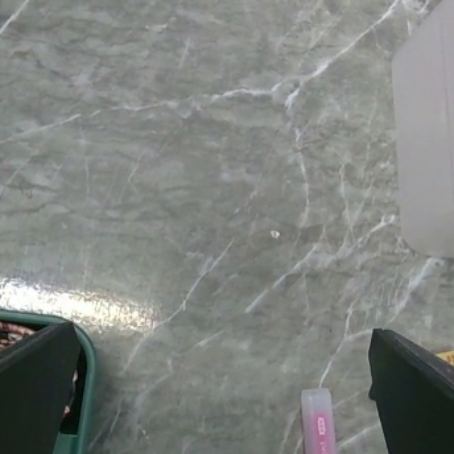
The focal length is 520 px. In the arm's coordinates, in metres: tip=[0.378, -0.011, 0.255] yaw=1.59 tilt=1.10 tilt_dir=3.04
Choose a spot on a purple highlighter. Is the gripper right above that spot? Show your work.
Purple highlighter: at (316, 401)
Spot straight below the gripper: (156, 364)
Offset right in the picture ≈ 0.120 m
Offset up in the picture ≈ -0.025 m
Picture right, in the arm's axes = (cos(yaw), sin(yaw)) = (cos(1.59), sin(1.59)) = (-0.019, 1.000)
Picture up, in the arm's axes = (-sin(yaw), cos(yaw)) = (-1.000, -0.019)
Move = offset right × picture right + offset up × picture up = 0.120 × (-0.019, 1.000) + (-0.025) × (-1.000, -0.019) = (0.023, 0.120) m
Goal = tip + move = (0.378, -0.011) + (0.023, 0.120) = (0.401, 0.109) m
Distance to move = √(0.023² + 0.120²) = 0.122 m
Lined up (within 0.02 m)? 0.122 ≥ 0.02, so no
